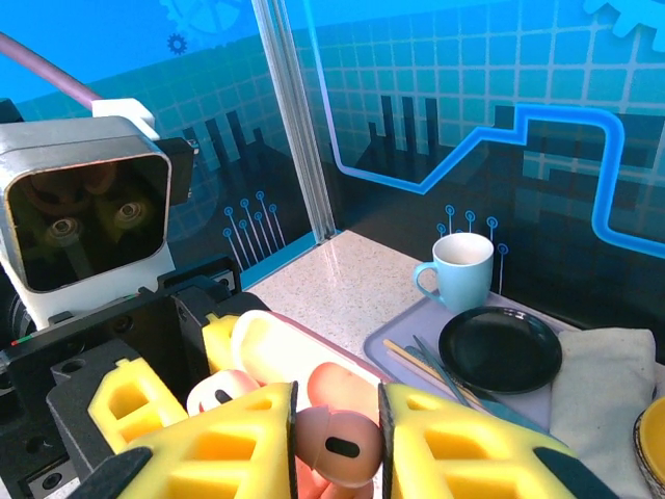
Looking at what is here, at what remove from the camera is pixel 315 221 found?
36.28 inches

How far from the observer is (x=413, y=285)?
699 millimetres

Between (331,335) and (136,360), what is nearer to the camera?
(136,360)

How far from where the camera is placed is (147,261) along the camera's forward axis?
0.522 feet

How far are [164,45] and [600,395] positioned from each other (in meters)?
0.76

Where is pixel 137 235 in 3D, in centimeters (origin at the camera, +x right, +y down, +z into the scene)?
(-6.4, -0.6, 13.1)

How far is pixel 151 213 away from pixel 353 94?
617 mm

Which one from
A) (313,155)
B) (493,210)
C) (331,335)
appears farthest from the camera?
(313,155)

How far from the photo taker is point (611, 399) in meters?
0.43

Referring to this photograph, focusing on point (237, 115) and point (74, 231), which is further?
point (237, 115)

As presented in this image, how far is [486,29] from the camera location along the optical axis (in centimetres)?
46.6

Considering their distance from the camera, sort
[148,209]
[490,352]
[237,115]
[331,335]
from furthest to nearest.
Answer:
[237,115]
[331,335]
[490,352]
[148,209]

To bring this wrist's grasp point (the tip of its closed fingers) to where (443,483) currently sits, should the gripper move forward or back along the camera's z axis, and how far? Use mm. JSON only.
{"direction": "back", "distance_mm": 39}

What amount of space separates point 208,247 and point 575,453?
65.7 centimetres

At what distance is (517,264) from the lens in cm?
59.1

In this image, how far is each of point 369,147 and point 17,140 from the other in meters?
0.65

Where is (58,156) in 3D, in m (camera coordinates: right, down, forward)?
(-0.068, -0.024, 0.100)

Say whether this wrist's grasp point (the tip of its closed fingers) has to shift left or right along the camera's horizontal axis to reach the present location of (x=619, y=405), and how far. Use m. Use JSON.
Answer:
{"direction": "right", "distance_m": 0.296}

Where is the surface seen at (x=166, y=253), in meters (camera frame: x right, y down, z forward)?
(-0.068, 0.000, 0.165)

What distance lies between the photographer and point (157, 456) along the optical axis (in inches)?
2.37

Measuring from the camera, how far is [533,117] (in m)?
0.47

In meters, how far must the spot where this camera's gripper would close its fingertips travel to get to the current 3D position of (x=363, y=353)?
0.50

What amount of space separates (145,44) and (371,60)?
1.140 ft

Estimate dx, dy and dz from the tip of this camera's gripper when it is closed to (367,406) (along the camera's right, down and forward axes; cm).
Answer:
(0.7, 0.3, 0.6)

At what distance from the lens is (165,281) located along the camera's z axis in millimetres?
167

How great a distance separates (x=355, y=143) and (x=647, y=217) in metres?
0.46

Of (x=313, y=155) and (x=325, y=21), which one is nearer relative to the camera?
(x=325, y=21)
